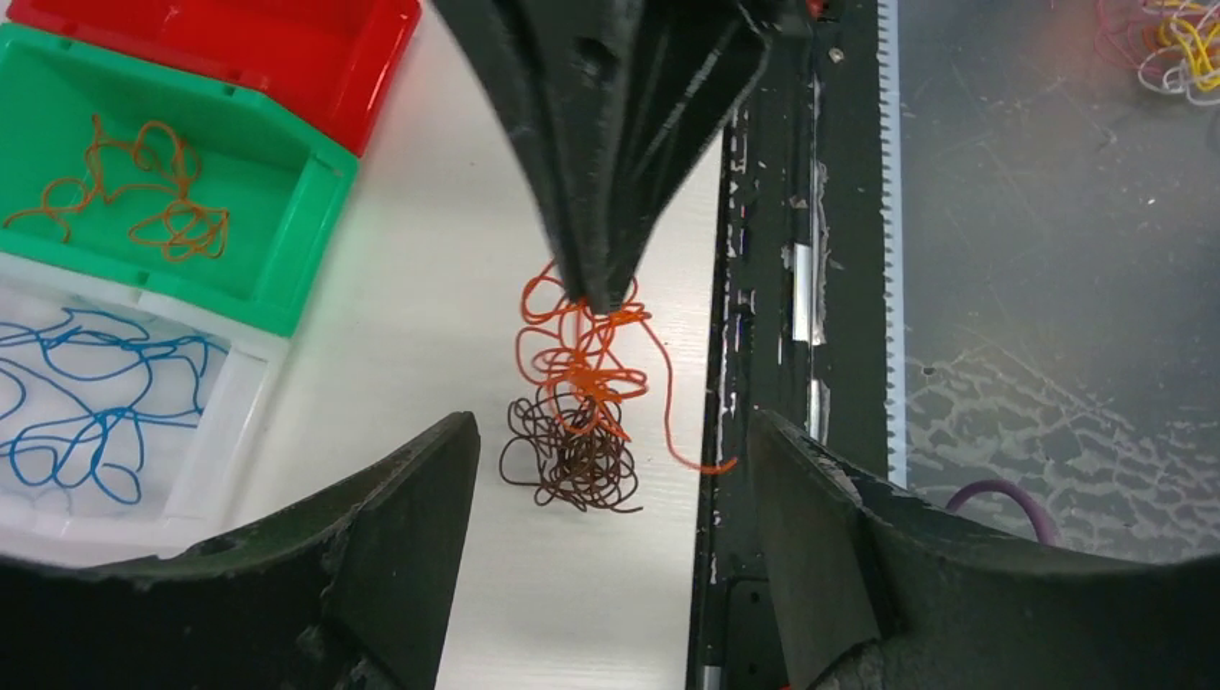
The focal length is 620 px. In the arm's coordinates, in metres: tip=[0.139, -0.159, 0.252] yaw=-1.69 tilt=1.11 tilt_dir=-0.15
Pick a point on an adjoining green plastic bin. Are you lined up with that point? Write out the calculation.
Adjoining green plastic bin: at (276, 176)
Where the gripper would land if lowered straight down: (592, 466)
Offset right in the image ≈ -0.207 m
Offset up in the image ≈ 0.188 m
Image right, in the arm's axes = (cos(yaw), sin(yaw)) = (cos(-1.69), sin(-1.69)) = (-0.119, -0.993)
Image up, in the arm's axes = (-sin(yaw), cos(yaw)) = (0.993, -0.119)
Move = offset right × image right + offset up × image up = -0.207 × (-0.119, -0.993) + 0.188 × (0.993, -0.119) = (0.211, 0.183) m
Goal = tip + move = (0.139, -0.159) + (0.211, 0.183) = (0.350, 0.024) m
Distance to move = √(0.211² + 0.183²) = 0.279 m
Lined up (within 0.02 m)? 0.279 ≥ 0.02, so no
